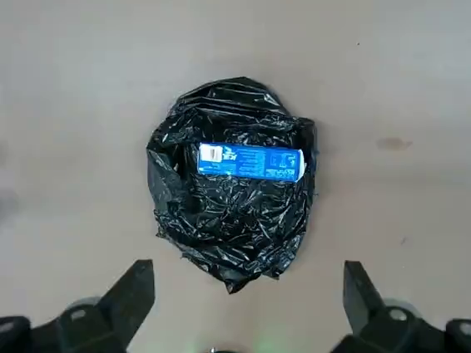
sideways + vertical offset from gripper axis to the blue pack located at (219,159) Left 8.2 cm and up 0.4 cm
gripper pushed 20 cm where it points... still short of the blue pack? Write 1 for yes and 0 for no. 1
